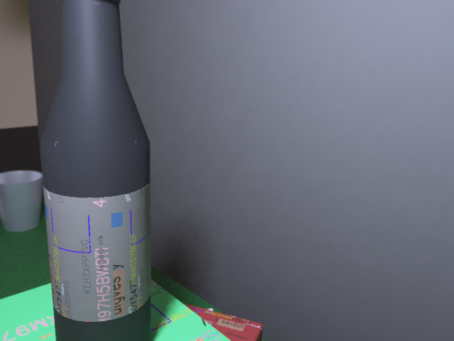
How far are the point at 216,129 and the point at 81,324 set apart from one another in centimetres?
32.1

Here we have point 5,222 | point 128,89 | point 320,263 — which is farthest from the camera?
point 5,222

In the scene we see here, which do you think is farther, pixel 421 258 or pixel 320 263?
pixel 320 263

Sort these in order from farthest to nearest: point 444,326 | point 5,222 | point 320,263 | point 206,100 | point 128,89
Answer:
point 5,222 → point 206,100 → point 320,263 → point 444,326 → point 128,89

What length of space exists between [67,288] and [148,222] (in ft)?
0.190

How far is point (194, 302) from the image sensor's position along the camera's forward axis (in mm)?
473

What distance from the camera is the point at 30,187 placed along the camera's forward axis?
613mm

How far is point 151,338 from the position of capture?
28.7 cm

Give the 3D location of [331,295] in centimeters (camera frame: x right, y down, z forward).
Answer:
(10.9, 13.0, 43.6)

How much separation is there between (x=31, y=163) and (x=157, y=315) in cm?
347.8

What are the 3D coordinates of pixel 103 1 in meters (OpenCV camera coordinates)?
(-0.062, -0.085, 0.210)

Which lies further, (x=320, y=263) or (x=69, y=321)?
(x=320, y=263)

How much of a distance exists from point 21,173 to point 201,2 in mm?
394

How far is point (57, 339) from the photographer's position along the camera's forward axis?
0.254m

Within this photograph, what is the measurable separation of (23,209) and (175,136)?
0.834ft

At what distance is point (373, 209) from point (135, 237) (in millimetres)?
239

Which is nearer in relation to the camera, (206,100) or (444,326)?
(444,326)

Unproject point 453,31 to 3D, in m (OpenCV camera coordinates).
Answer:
(0.171, -0.105, 0.316)

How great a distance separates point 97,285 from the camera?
0.233m

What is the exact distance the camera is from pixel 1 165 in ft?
10.969

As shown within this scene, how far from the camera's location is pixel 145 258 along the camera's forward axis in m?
0.252

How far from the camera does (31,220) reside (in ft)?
2.077

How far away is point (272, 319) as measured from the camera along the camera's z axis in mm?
504
